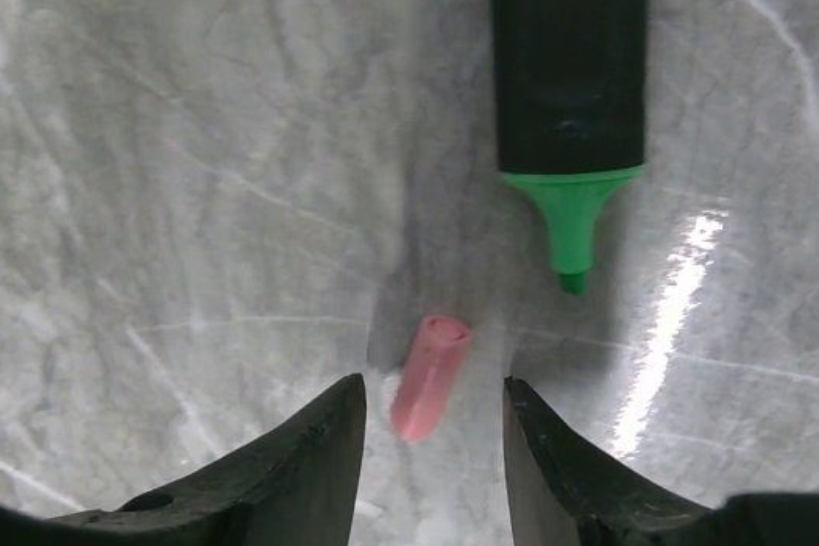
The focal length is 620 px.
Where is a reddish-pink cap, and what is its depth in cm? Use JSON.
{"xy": [439, 350], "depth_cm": 14.3}
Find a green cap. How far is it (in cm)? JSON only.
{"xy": [568, 198], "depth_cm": 11.3}
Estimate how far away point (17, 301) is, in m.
0.170
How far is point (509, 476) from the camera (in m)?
0.135
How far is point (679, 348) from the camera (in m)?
0.140
